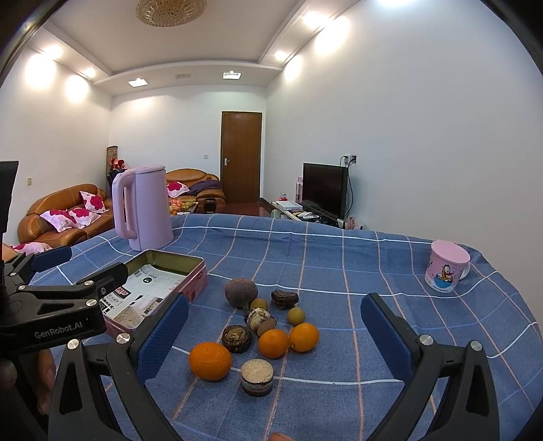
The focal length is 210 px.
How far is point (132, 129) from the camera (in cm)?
323.6
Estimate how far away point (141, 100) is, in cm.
309.4
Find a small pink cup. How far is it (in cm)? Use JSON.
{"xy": [449, 259], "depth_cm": 29.7}
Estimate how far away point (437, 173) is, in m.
0.884
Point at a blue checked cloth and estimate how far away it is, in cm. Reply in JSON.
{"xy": [334, 392], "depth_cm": 16.6}
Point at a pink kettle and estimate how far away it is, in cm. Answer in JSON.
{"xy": [138, 190], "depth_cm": 42.3}
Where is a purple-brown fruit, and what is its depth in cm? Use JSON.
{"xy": [240, 291], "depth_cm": 29.0}
